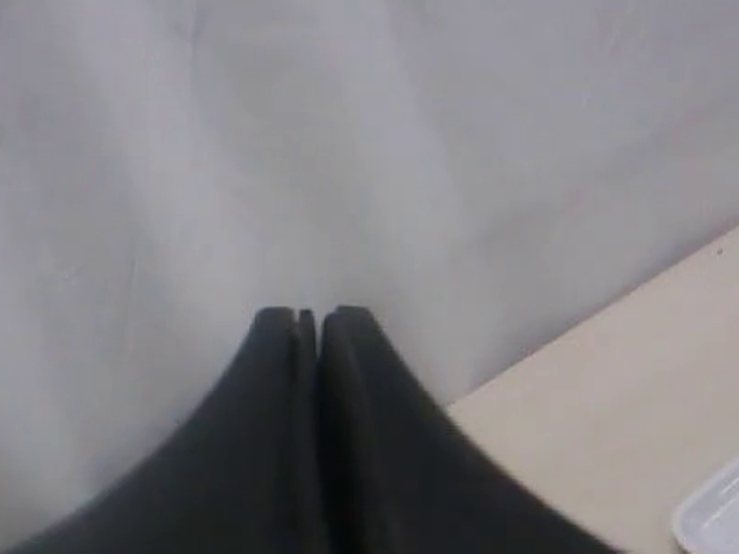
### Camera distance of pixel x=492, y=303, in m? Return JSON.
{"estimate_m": 0.867}

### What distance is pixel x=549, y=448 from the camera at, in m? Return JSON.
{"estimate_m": 0.760}

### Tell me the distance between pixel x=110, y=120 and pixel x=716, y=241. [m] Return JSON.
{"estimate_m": 0.634}

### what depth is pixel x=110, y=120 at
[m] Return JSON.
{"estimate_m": 0.653}

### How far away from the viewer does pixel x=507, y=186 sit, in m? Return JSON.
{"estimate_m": 0.846}

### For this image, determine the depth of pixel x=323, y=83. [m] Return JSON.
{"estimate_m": 0.730}

